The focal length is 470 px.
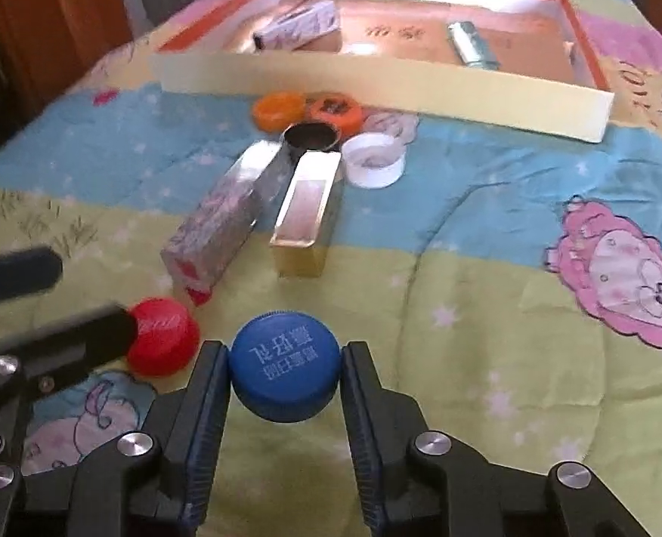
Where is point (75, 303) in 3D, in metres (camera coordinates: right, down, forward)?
(-0.111, 0.017, 0.183)

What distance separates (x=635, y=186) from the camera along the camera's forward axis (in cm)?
20.9

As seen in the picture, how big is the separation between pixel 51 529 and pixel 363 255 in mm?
154

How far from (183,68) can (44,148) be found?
11.2 cm

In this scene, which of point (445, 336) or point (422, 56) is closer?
point (445, 336)

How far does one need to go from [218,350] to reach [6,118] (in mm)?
327

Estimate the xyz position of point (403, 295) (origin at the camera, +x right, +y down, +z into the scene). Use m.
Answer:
(0.028, 0.010, 0.176)

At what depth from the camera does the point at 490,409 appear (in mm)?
143

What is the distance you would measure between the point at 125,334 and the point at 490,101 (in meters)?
0.22

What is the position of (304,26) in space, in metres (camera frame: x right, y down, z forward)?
(-0.018, -0.184, 0.322)

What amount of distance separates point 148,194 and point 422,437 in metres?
0.20

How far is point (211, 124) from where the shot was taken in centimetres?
26.9

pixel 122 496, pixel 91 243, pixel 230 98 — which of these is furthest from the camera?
pixel 230 98

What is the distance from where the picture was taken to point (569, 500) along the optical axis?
6.1cm

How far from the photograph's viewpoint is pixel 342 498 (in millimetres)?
128

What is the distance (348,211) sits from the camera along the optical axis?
0.21 m

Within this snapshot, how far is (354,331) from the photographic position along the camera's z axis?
0.549ft

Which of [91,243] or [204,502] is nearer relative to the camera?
[204,502]

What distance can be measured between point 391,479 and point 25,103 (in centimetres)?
38.9

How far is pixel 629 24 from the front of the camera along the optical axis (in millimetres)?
383

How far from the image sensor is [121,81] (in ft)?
1.07

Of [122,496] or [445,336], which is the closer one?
[122,496]

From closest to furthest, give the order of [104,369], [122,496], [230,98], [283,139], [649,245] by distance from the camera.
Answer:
[122,496] < [104,369] < [649,245] < [283,139] < [230,98]
